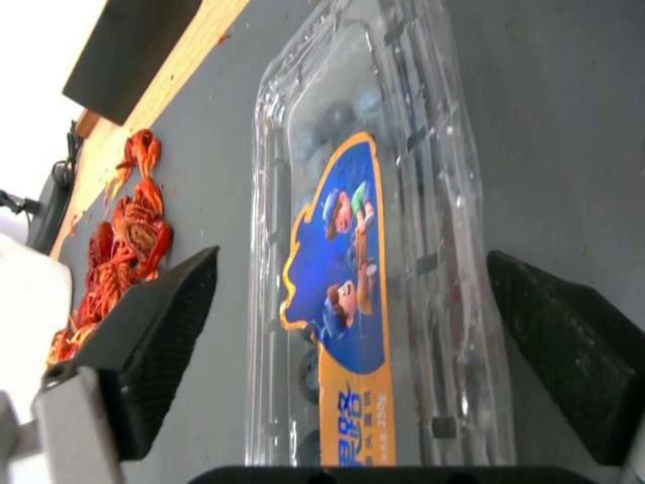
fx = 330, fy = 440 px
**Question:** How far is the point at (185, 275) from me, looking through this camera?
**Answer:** 10 cm

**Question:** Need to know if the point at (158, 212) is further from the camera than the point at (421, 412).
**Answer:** yes

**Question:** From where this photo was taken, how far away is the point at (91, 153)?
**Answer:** 61 cm

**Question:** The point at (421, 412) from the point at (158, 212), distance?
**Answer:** 30 cm

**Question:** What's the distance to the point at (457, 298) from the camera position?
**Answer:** 13 cm

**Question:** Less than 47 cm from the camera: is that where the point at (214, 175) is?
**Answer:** yes

